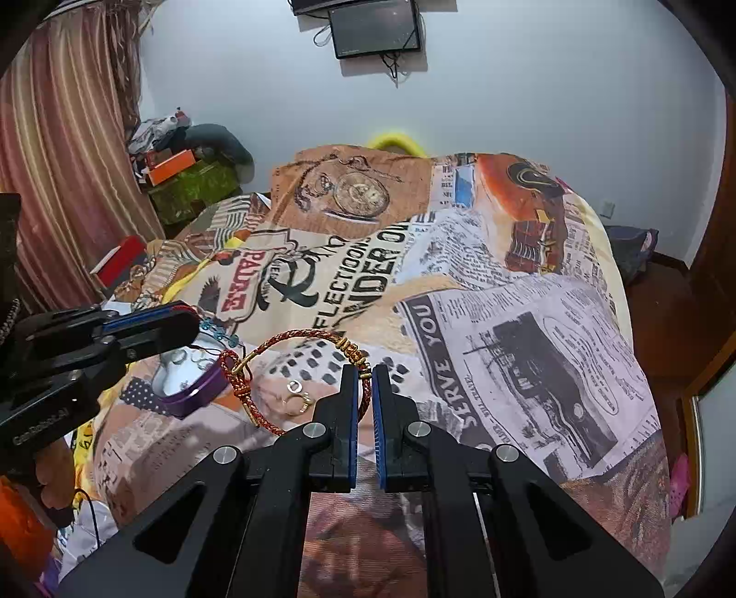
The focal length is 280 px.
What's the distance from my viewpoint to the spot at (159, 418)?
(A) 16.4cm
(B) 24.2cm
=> B
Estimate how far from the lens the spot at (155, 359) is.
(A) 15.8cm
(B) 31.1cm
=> B
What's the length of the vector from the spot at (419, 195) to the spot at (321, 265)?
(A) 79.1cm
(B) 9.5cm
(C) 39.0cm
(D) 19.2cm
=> C
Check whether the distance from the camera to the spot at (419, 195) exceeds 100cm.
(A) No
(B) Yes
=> A
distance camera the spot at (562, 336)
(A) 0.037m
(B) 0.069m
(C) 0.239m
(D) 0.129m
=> C
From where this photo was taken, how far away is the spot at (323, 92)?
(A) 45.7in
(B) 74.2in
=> A
